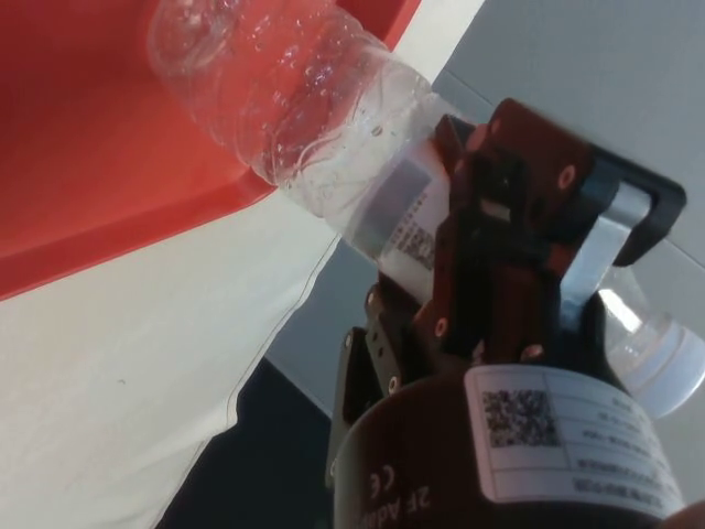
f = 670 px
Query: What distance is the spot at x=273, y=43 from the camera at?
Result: Roughly 0.221 m.
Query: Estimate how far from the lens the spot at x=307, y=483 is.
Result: Roughly 1.487 m.
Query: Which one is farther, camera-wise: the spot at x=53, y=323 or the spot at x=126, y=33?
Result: The spot at x=53, y=323.
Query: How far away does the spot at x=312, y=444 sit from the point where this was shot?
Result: Roughly 1.546 m.
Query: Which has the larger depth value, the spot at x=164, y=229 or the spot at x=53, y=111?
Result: The spot at x=164, y=229.
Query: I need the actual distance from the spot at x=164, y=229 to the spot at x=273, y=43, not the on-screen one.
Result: Roughly 0.150 m.
